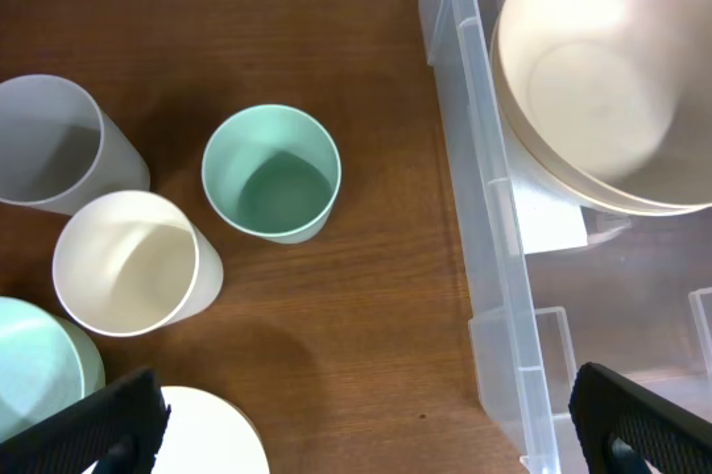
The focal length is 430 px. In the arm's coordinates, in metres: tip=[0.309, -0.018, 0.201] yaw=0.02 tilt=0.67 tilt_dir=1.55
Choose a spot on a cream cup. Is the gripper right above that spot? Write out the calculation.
Cream cup: at (128, 263)
Spot straight below the gripper: (360, 350)
Offset right in the picture ≈ -0.155 m
Offset up in the picture ≈ 0.055 m
Picture right, in the arm's axes = (cos(yaw), sin(yaw)) = (cos(0.02), sin(0.02)) = (1.000, 0.020)
Picture up, in the arm's axes = (-sin(yaw), cos(yaw)) = (-0.020, 1.000)
Move = offset right · picture right + offset up · picture up = -0.155 · (1.000, 0.020) + 0.055 · (-0.020, 1.000) = (-0.156, 0.052) m
Goal = tip + move = (0.309, -0.018) + (-0.156, 0.052) = (0.153, 0.034) m
Length of the move = √((-0.156)² + 0.052²) = 0.164 m
Lined up (within 0.02 m)? 0.164 ≥ 0.02, so no
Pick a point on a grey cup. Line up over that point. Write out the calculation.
Grey cup: at (36, 138)
Spot straight below the gripper: (360, 350)
Offset right in the picture ≈ -0.211 m
Offset up in the picture ≈ 0.132 m
Picture right, in the arm's axes = (cos(yaw), sin(yaw)) = (cos(0.02), sin(0.02)) = (1.000, 0.020)
Picture up, in the arm's axes = (-sin(yaw), cos(yaw)) = (-0.020, 1.000)
Move = offset right · picture right + offset up · picture up = -0.211 · (1.000, 0.020) + 0.132 · (-0.020, 1.000) = (-0.214, 0.128) m
Goal = tip + move = (0.309, -0.018) + (-0.214, 0.128) = (0.095, 0.110) m
Length of the move = √((-0.214)² + 0.128²) = 0.249 m
Already lined up (within 0.02 m)? 0.249 ≥ 0.02, so no
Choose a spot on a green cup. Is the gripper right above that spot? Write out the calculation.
Green cup: at (270, 171)
Spot straight below the gripper: (360, 350)
Offset right in the picture ≈ -0.066 m
Offset up in the picture ≈ 0.126 m
Picture right, in the arm's axes = (cos(yaw), sin(yaw)) = (cos(0.02), sin(0.02)) = (1.000, 0.020)
Picture up, in the arm's axes = (-sin(yaw), cos(yaw)) = (-0.020, 1.000)
Move = offset right · picture right + offset up · picture up = -0.066 · (1.000, 0.020) + 0.126 · (-0.020, 1.000) = (-0.069, 0.125) m
Goal = tip + move = (0.309, -0.018) + (-0.069, 0.125) = (0.240, 0.107) m
Length of the move = √((-0.069)² + 0.125²) = 0.143 m
Lined up (within 0.02 m)? 0.143 ≥ 0.02, so no
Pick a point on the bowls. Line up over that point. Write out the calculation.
Bowls: at (636, 98)
Spot straight below the gripper: (360, 350)
Offset right in the picture ≈ 0.217 m
Offset up in the picture ≈ 0.198 m
Picture right, in the arm's axes = (cos(yaw), sin(yaw)) = (cos(0.02), sin(0.02)) = (1.000, 0.020)
Picture up, in the arm's axes = (-sin(yaw), cos(yaw)) = (-0.020, 1.000)
Move = offset right · picture right + offset up · picture up = 0.217 · (1.000, 0.020) + 0.198 · (-0.020, 1.000) = (0.213, 0.202) m
Goal = tip + move = (0.309, -0.018) + (0.213, 0.202) = (0.522, 0.184) m
Length of the move = √(0.213² + 0.202²) = 0.294 m
Already lined up (within 0.02 m)? 0.294 ≥ 0.02, so no
